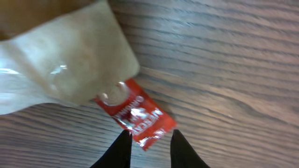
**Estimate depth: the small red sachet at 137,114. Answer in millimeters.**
About 107 millimetres

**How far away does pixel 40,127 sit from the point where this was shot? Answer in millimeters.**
About 109 millimetres

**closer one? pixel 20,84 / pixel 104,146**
Pixel 20,84

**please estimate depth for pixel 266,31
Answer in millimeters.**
About 106 millimetres

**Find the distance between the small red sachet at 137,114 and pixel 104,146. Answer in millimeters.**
About 41 millimetres

